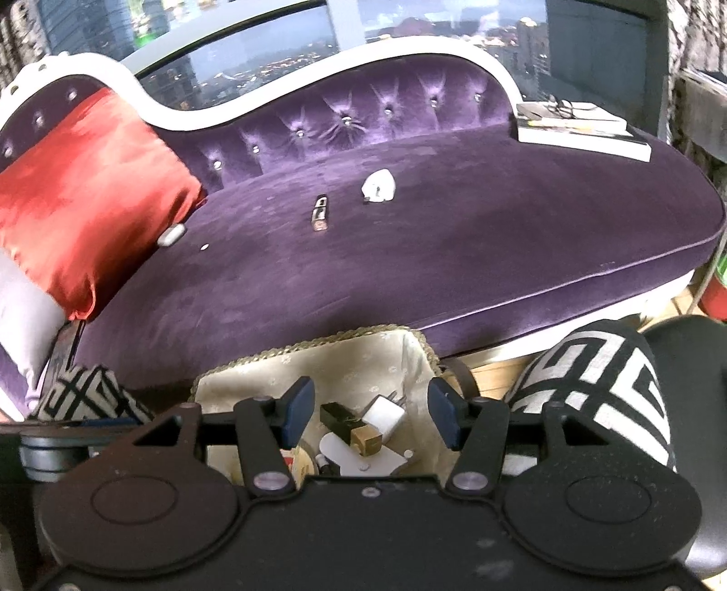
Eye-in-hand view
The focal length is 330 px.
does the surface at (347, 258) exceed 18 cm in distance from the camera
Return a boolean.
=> true
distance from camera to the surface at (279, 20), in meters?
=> 0.591 m
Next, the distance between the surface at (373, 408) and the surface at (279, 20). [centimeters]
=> 85.7 cm
